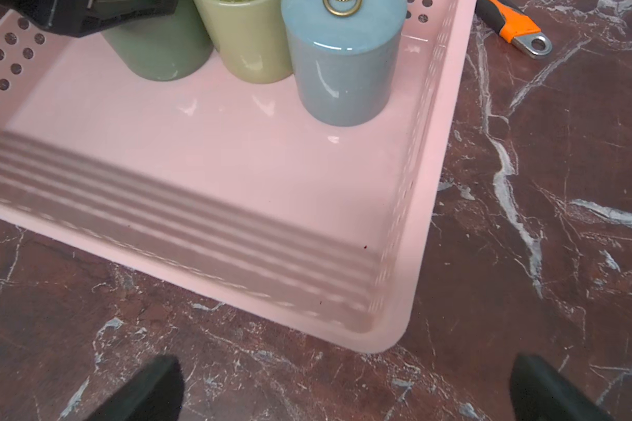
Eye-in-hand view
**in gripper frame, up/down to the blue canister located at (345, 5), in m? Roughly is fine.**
up 0.08m

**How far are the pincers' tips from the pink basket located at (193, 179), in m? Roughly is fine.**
0.21m

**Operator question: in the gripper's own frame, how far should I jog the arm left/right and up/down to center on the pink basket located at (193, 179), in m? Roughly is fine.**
left 0.12m / down 0.04m

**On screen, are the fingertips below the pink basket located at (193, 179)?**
yes

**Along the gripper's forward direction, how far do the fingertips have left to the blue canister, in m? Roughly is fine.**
0.16m

